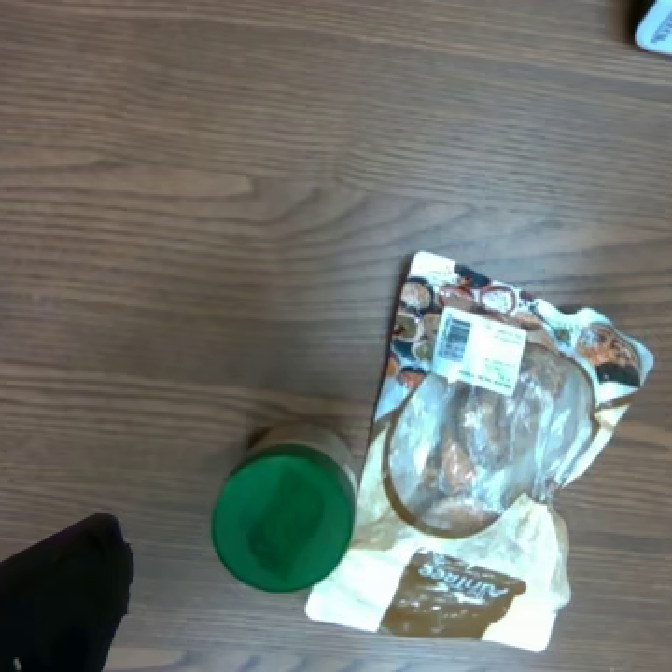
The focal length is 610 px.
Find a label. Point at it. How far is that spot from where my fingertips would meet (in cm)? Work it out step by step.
Where the fingertips would meet: at (423, 551), depth: about 9.5 cm
Label: at (482, 344), depth: about 34.0 cm
Forward = object depth - fingertip depth = 34.0 - 9.5 = 24.5 cm
Right of the fingertips: about 3.1 cm
Down from the fingertips: about -3.0 cm
Distance = sqrt(forward^2 + right^2 + down^2) = sqrt(24.5^2 + 3.1^2 + (-3.0)^2) = 24.9 cm
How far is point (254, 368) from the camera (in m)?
0.358
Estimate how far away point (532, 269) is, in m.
0.373
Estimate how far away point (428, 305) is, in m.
0.355
